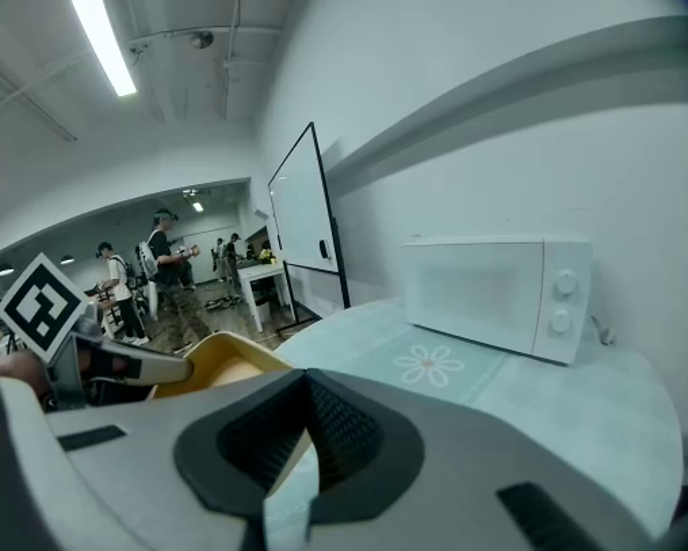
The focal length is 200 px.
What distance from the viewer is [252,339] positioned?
85.07 inches

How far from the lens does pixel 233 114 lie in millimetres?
2229

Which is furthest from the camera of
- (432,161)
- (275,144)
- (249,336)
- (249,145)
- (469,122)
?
(249,145)

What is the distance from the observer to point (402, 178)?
0.984 meters

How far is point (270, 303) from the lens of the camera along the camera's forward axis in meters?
3.313

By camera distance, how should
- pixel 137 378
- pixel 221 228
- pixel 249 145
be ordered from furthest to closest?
pixel 221 228 → pixel 249 145 → pixel 137 378

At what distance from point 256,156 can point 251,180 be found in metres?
0.404

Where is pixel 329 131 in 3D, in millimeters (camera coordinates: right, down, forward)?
(-65, -895, 1120)

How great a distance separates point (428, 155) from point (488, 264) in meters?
0.664

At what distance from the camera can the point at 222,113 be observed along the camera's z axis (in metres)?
2.223

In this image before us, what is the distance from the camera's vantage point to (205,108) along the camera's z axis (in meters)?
2.085

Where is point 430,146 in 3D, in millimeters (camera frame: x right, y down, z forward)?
(395, -562, 803)

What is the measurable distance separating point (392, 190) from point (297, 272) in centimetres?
196.1

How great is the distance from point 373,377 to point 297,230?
1340 mm

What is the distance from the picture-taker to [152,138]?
1.769 metres

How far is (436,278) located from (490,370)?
25.0 centimetres

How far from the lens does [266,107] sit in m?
1.919

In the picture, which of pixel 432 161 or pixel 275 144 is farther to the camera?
pixel 275 144

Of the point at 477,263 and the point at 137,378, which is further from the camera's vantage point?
the point at 477,263

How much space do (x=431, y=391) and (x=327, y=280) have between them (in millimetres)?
1688

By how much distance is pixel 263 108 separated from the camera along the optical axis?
2010 millimetres

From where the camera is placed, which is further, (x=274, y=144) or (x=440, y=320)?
(x=274, y=144)

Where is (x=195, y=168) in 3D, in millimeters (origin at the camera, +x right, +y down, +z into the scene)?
(-1983, -1493, 2157)
